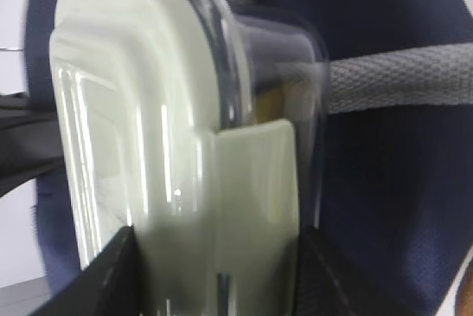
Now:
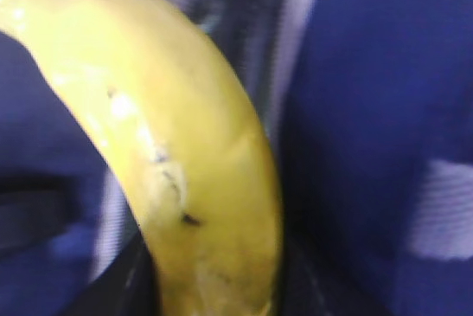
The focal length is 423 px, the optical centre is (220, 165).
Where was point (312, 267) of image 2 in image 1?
on the gripper
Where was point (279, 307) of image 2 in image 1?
on the gripper
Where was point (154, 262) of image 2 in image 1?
on the gripper
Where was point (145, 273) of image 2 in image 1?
on the gripper
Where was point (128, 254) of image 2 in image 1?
on the gripper
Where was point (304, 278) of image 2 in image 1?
on the gripper
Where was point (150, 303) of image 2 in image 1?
on the gripper
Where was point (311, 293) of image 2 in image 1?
on the gripper
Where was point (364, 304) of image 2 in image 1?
on the gripper
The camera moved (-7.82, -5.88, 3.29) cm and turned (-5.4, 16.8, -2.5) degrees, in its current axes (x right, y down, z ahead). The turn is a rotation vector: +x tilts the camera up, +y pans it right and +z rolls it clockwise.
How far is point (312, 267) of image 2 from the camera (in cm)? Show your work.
Match in image 1: it moves with the camera, so can't triangulate
Estimated depth ~ 9.2 cm
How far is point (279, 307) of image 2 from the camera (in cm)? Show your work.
Match in image 1: it moves with the camera, so can't triangulate
Estimated depth ~ 10.7 cm
